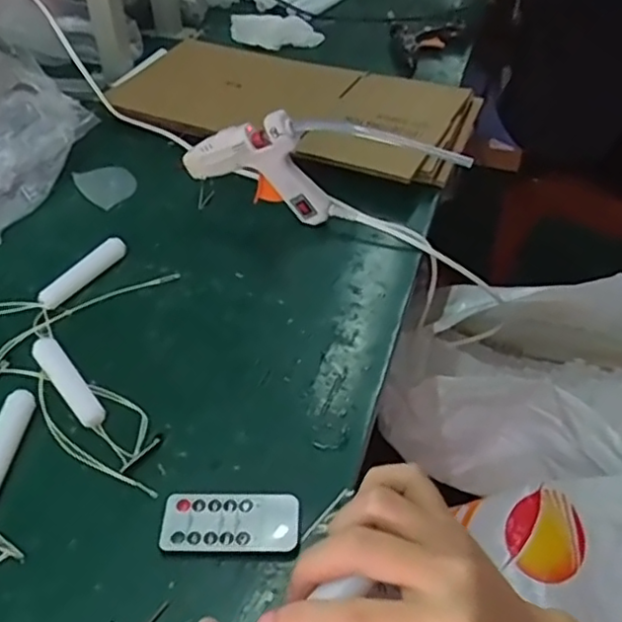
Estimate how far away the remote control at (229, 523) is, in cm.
40.6
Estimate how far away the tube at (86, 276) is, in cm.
56.6
